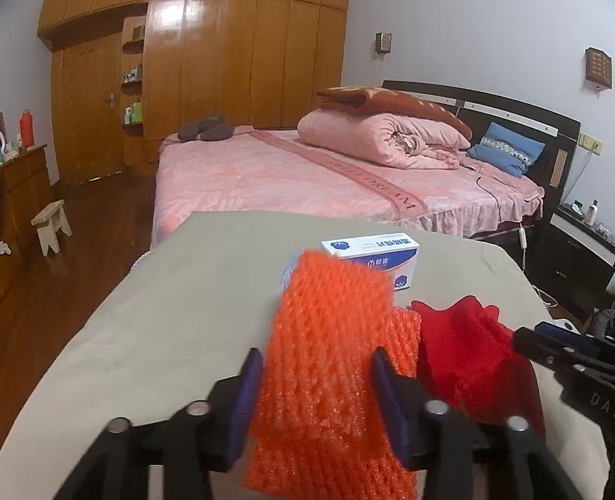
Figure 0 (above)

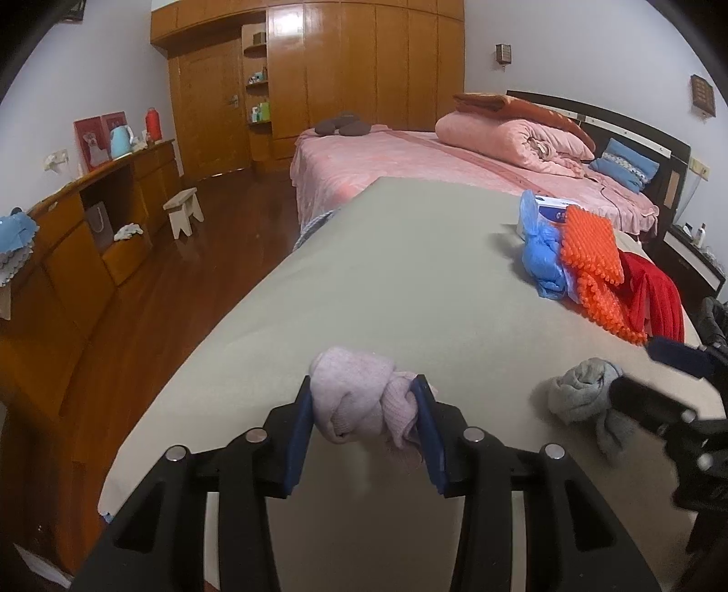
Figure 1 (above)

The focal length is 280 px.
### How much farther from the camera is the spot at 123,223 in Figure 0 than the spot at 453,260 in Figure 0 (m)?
My estimate is 1.33 meters.

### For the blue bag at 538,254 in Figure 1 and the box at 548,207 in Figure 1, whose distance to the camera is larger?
The box is farther.

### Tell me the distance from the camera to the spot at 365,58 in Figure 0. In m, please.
Approximately 2.62 meters.

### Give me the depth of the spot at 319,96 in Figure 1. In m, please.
Approximately 2.29 meters.

